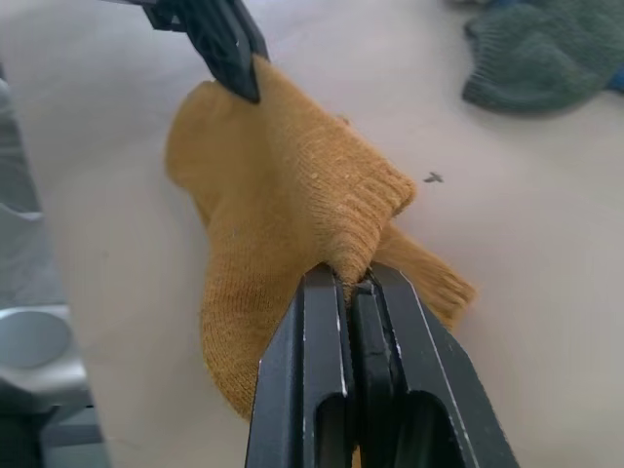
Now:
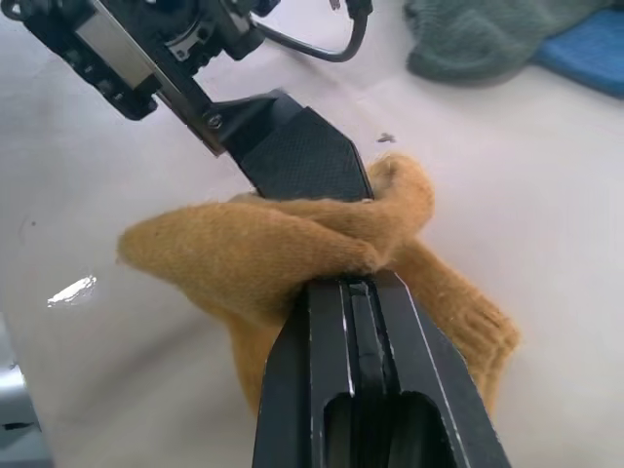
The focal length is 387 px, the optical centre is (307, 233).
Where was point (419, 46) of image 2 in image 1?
[477, 74]
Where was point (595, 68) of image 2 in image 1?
out of view
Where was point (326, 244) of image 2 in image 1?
moved
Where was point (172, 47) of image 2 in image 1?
moved
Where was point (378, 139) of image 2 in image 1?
[425, 179]
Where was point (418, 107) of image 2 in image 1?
[471, 142]
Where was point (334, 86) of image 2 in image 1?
[384, 116]
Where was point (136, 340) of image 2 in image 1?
[182, 371]
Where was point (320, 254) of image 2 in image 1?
moved
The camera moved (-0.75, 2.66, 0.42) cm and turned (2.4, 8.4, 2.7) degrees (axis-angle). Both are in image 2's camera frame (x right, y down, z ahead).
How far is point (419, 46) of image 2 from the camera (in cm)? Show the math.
Same point in image 1: (477, 74)
Lens distortion: small
Without the rotation = (477, 74) rotated by (-2.4, -8.4, -2.7) degrees = (404, 94)
Shift in y = 94 - 46 = 48 px
Pixels from centre = 94 - 233 = -139 px
Depth = (focal length × move down - pixels from centre × move ahead) / shift = (387 × 2.66 - (-139) × 0.42) / 48 = (1029.42 - (-58.38)) / 48 = 1087.8 / 48 = 22.7 cm
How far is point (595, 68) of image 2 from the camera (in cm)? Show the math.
Same point in image 1: out of view, so can't triangulate
Estimated depth ≈ 21.6 cm
